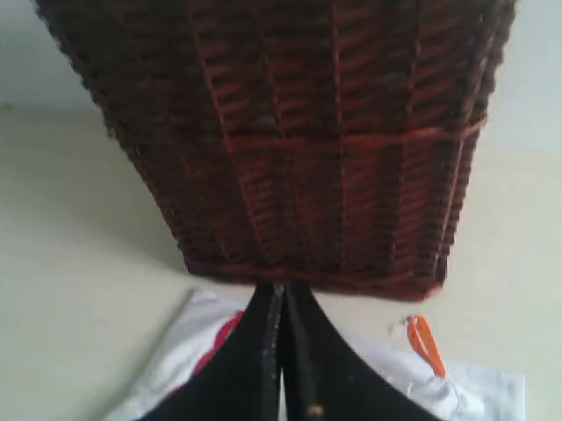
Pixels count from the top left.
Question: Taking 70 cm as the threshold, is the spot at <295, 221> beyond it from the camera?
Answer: no

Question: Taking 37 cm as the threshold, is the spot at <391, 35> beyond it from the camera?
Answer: no

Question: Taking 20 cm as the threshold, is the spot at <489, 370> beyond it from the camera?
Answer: yes

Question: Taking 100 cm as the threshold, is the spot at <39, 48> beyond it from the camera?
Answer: no

